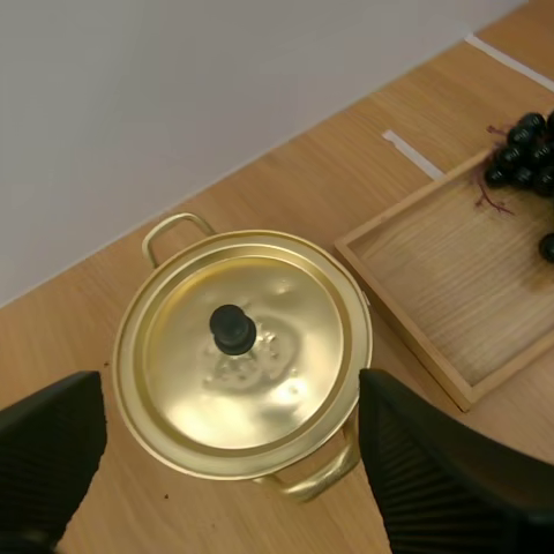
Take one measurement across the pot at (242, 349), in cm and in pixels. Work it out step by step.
Real span: about 16.8 cm
Opposite edges: (218, 479), (277, 232)
Apparent span = sqrt((277 - 218)^2 + (479 - 232)^2) = 254 px
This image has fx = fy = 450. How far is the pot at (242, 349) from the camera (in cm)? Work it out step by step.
Distance = focal length * real span / apparent span = 450 * 16.8 / 254 = 29.8 cm
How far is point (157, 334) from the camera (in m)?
0.307
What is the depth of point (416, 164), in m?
0.430
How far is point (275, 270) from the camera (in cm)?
31.7
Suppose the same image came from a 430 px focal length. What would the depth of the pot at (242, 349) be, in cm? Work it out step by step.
Distance = focal length * real span / apparent span = 430 * 16.8 / 254 = 28.4 cm
